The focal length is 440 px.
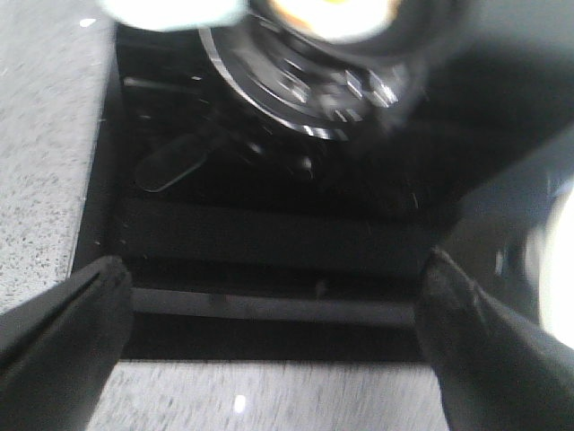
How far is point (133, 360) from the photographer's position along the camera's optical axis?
0.781ft

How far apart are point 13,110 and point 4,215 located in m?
0.065

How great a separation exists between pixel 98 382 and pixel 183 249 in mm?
182

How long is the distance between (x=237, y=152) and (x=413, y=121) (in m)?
0.146

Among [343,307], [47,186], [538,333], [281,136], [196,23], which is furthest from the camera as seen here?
[281,136]

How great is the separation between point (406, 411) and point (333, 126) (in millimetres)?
192

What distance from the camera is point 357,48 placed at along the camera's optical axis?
0.839 feet

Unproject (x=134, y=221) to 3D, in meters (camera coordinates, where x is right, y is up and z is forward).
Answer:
(-0.091, -0.015, 0.261)

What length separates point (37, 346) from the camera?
67mm

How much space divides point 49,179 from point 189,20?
0.429ft

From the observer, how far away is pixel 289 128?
1.014 feet

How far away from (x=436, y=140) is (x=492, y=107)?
7.0 cm

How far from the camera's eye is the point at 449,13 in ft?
0.984

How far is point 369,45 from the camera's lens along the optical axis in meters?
0.264

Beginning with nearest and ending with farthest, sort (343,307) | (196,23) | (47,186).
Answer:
(196,23)
(47,186)
(343,307)

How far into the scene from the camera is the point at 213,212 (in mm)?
277

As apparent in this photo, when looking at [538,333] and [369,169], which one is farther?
[369,169]

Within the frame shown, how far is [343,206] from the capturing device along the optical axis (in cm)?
30.5

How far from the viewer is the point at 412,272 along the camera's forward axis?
0.304m

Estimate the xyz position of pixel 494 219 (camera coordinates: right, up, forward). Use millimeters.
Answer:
(159, -18, 339)

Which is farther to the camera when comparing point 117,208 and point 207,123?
point 207,123

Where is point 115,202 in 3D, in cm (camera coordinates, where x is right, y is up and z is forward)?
(-10.2, -0.4, 26.1)

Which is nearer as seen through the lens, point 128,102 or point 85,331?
point 85,331
